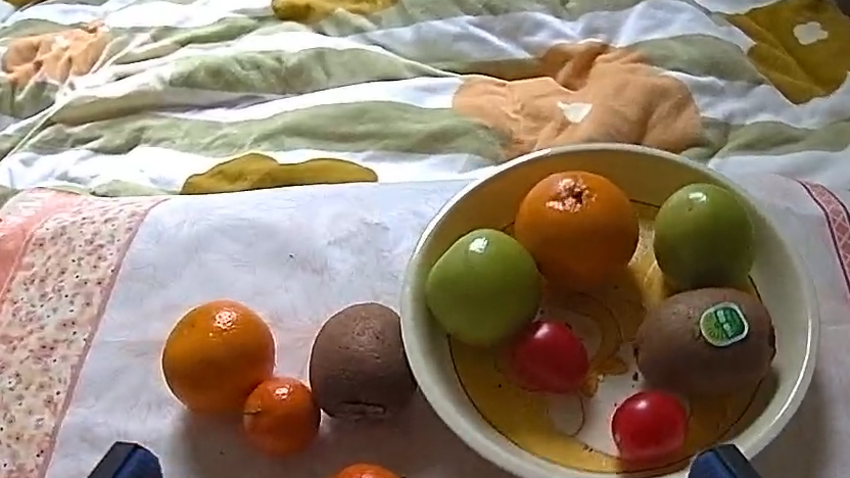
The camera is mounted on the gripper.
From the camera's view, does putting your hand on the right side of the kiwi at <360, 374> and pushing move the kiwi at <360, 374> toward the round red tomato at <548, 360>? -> No
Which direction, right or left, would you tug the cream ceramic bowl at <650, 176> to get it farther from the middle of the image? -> Right
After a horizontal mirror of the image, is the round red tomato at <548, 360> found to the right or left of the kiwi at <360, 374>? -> Left
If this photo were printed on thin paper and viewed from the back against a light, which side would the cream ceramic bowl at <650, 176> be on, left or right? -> Left
